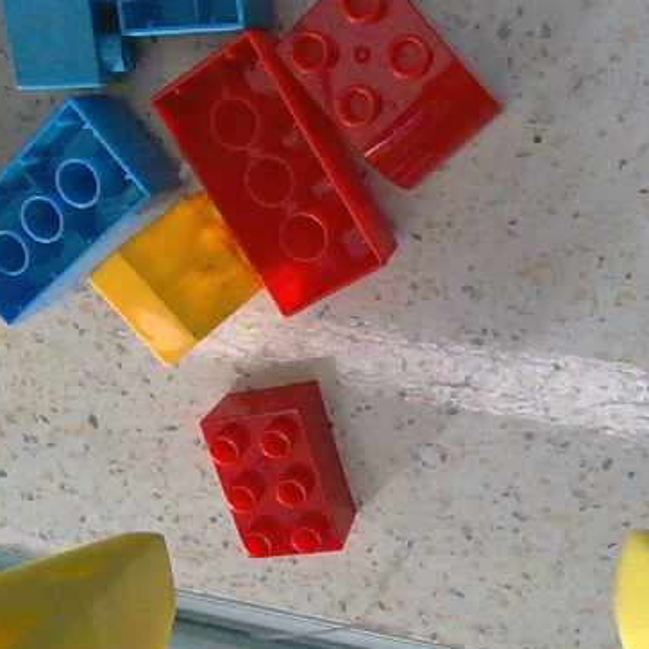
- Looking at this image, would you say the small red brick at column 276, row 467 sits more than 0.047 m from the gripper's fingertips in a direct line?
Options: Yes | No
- Yes
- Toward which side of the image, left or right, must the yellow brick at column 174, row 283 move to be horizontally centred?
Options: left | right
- right
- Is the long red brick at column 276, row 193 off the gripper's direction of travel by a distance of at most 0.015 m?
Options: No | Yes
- No
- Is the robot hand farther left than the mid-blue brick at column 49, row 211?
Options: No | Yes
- No
